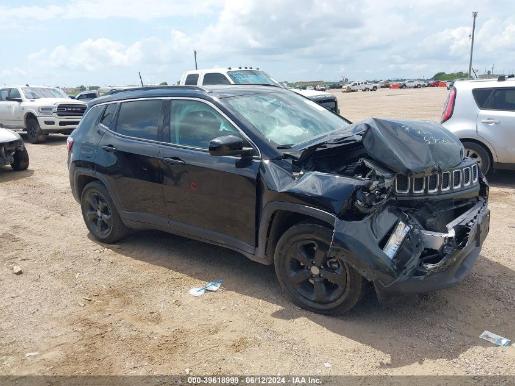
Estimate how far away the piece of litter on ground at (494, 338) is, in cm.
335.7
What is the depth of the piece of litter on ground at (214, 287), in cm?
441.6
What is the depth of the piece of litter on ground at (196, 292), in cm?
434.8
